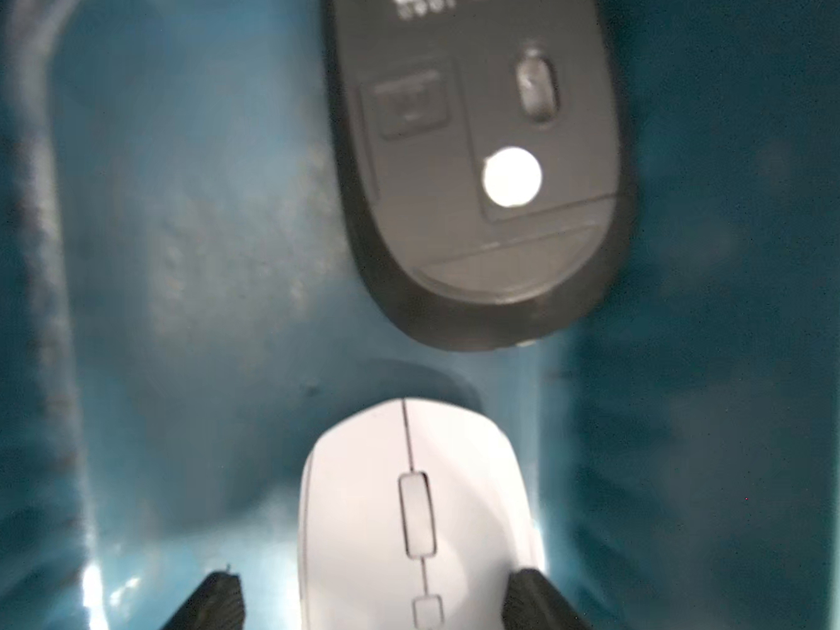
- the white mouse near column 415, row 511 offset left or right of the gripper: 1.1 centimetres to the right
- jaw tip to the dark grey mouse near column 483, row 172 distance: 8.6 centimetres
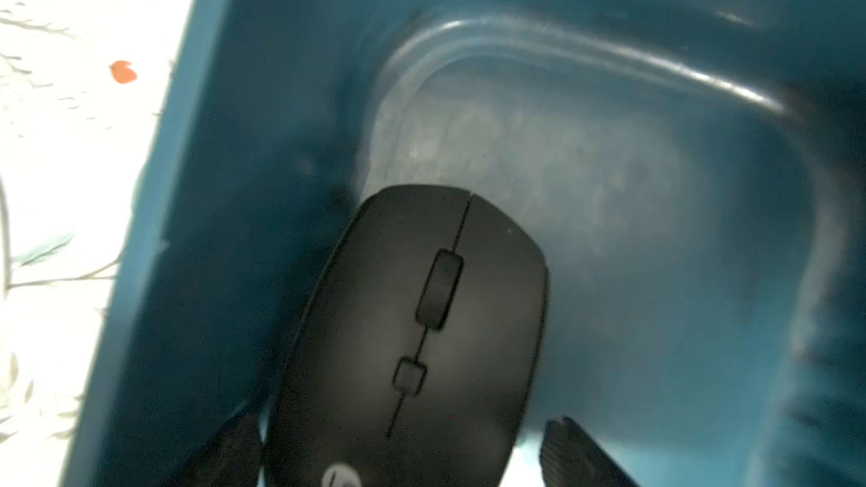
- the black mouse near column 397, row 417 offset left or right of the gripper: 0.3 centimetres to the left
